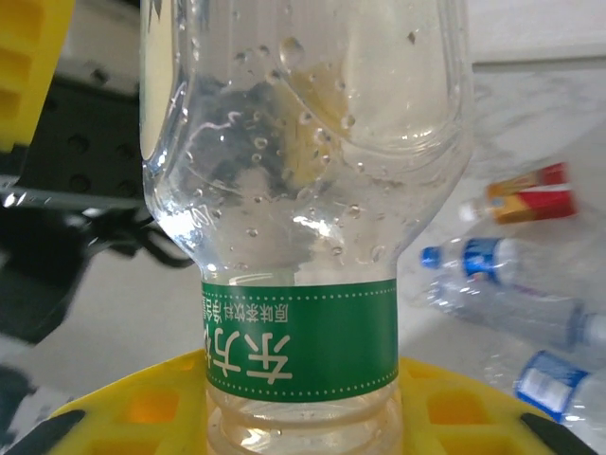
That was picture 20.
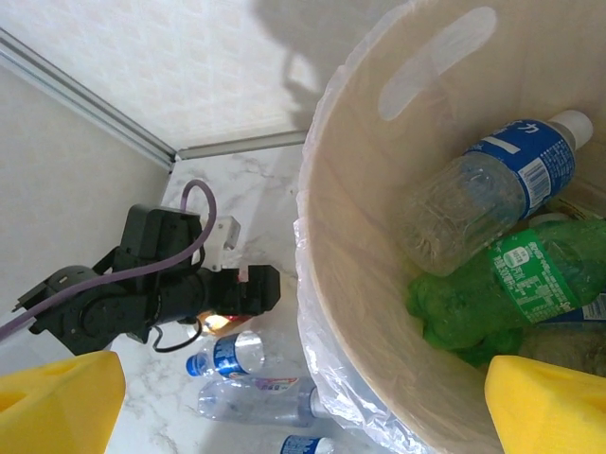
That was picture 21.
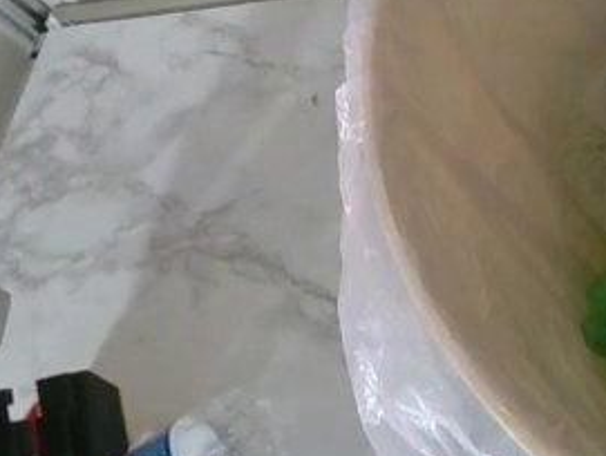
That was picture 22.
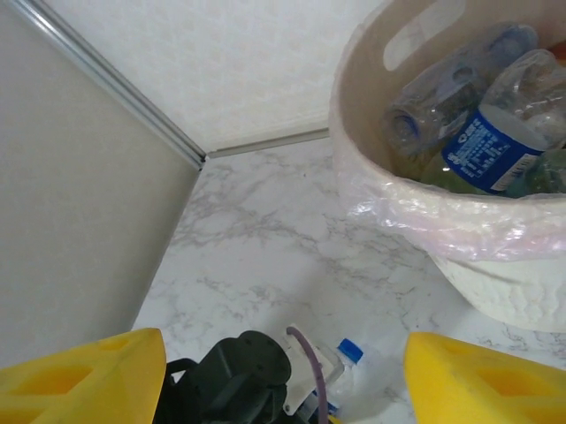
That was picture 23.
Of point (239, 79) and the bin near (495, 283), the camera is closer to the bin near (495, 283).
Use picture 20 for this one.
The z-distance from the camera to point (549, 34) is 60.2 centimeters.
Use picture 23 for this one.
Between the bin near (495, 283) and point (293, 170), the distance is 49.1 centimeters.
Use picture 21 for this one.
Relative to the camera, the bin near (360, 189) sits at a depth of 23.7 centimeters.
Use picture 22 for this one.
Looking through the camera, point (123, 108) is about 72.2 centimeters away.
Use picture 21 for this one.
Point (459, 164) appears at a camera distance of 25.8 centimeters.
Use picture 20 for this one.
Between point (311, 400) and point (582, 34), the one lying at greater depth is point (582, 34).
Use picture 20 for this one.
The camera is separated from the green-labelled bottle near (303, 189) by 7.5 centimeters.
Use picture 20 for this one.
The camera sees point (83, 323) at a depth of 63.7 centimeters.
